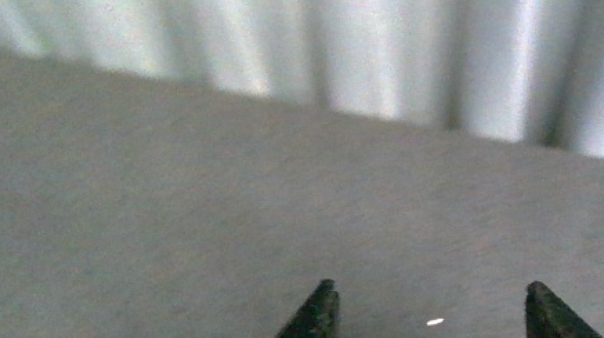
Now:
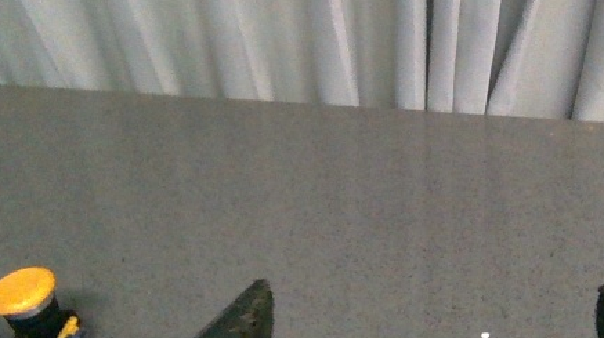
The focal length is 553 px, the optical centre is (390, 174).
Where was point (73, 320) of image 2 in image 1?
out of view
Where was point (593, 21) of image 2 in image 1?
out of view
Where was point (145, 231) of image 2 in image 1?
out of view
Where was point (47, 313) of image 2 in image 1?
out of view
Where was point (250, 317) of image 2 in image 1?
on the gripper
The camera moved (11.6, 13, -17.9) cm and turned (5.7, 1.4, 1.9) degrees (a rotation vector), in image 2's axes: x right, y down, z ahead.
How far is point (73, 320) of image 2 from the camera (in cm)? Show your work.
Match in image 1: out of view, so can't triangulate
Depth: about 35.9 cm
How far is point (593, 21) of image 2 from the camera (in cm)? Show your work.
Match in image 1: out of view, so can't triangulate
Depth: about 58.9 cm
